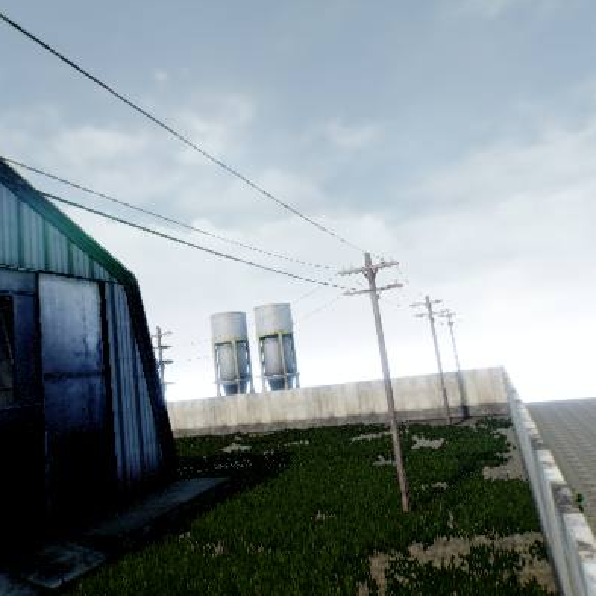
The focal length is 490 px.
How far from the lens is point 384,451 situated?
29.1 meters

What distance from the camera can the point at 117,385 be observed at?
929 inches

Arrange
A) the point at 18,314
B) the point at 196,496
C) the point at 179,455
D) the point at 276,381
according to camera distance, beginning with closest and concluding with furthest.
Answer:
the point at 18,314 < the point at 196,496 < the point at 179,455 < the point at 276,381

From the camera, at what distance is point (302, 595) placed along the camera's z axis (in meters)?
12.2

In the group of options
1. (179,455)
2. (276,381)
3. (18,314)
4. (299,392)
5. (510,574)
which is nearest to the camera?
(510,574)

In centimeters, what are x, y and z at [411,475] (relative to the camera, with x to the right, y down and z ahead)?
(531, 834, 2308)

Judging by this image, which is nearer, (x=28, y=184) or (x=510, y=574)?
(x=510, y=574)

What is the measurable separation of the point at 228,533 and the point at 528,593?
10907mm

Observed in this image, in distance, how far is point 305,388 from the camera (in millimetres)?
44757

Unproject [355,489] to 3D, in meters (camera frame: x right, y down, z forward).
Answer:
(2.47, 8.29, 21.28)

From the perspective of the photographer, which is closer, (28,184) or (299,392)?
(28,184)

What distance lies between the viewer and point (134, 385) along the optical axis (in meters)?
24.7

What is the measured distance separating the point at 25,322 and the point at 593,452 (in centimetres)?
2657

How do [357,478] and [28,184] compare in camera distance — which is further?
[357,478]

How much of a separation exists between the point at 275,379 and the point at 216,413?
7.79 m

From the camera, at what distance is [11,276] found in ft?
62.1

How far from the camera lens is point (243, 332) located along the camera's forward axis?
5570 cm

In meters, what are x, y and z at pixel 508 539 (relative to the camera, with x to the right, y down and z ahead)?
(6.41, 7.36, 15.12)

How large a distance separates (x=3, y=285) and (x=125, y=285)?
7.03 m

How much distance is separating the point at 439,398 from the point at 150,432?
24.6m

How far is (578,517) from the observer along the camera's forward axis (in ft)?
19.6

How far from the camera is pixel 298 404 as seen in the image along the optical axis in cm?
4493

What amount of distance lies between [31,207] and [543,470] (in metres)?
20.9
